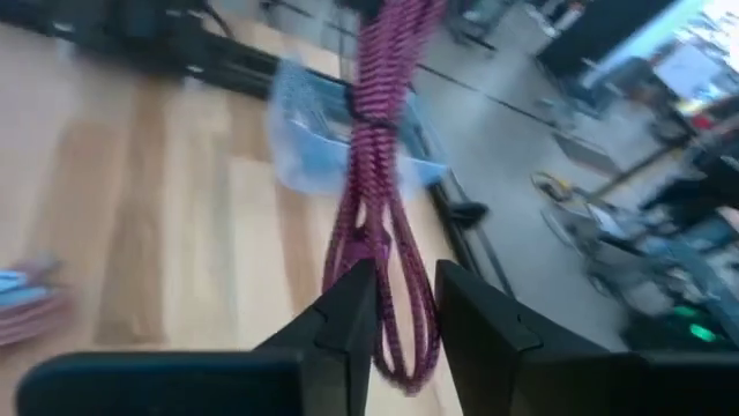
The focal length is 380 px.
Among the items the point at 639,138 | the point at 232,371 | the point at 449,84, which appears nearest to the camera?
the point at 232,371

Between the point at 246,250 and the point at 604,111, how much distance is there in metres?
5.319

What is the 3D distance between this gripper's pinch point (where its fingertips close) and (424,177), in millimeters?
341

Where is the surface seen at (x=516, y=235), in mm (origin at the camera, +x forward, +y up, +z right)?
(2439, -161, 959)

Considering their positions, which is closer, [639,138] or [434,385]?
[434,385]

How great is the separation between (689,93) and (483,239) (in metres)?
1.852

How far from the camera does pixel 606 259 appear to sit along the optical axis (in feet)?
9.314

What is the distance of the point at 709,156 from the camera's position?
2353 millimetres

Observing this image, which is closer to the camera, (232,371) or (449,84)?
(232,371)

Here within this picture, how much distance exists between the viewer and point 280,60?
0.484 meters

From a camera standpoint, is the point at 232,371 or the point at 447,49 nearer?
the point at 232,371

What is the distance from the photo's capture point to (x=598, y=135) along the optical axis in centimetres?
459.6

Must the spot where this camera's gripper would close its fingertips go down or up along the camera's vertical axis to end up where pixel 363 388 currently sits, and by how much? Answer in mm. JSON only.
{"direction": "down", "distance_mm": 19}

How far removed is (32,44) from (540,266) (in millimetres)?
2499

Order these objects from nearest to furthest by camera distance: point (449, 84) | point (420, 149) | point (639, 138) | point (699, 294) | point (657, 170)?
1. point (420, 149)
2. point (699, 294)
3. point (657, 170)
4. point (449, 84)
5. point (639, 138)

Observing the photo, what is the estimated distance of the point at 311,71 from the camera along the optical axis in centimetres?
52.5

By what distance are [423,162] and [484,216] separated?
6.14 inches

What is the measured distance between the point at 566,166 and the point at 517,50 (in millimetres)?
2512

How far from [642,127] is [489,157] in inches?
114.08

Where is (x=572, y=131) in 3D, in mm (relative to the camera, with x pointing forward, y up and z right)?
(4405, 934, 2393)

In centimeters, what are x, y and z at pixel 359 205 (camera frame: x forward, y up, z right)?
(10.4, 0.1, -0.3)

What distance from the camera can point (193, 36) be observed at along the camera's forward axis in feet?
1.322

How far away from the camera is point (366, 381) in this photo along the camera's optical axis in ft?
0.268

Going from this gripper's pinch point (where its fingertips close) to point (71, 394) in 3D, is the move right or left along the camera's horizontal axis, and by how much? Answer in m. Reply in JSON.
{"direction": "left", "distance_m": 0.039}

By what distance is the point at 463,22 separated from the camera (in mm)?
4488

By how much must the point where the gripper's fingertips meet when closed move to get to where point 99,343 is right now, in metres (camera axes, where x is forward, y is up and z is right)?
(0.118, -0.063, -0.175)

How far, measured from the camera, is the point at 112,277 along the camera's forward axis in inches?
9.94
